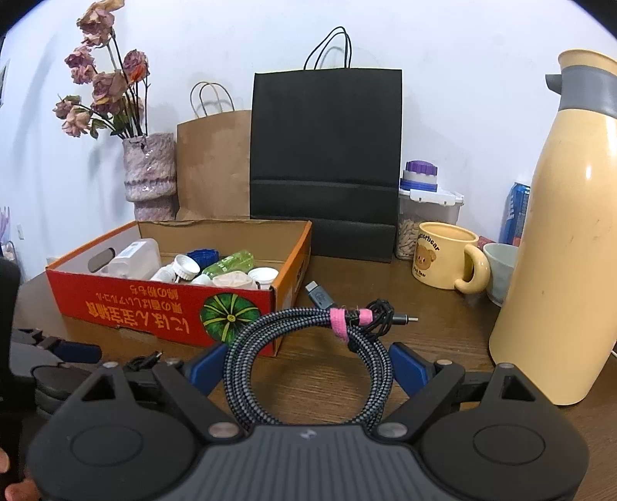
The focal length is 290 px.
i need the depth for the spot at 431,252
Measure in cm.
Measured from the camera, the spot at 431,252 is 37.3 centimetres away.
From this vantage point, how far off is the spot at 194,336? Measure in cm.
The camera is separated from the spot at 194,336 by 25.4 centimetres.
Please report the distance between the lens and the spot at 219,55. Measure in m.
In this image, the depth of the spot at 219,55 is roughly 0.475 metres.
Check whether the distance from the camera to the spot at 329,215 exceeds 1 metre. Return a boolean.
False
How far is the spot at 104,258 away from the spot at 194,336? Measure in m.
The direct distance between the spot at 104,258 and the spot at 194,336 works out to 0.268 metres.
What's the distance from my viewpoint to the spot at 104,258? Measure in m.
In camera coordinates, the spot at 104,258 has a depth of 0.376 metres.
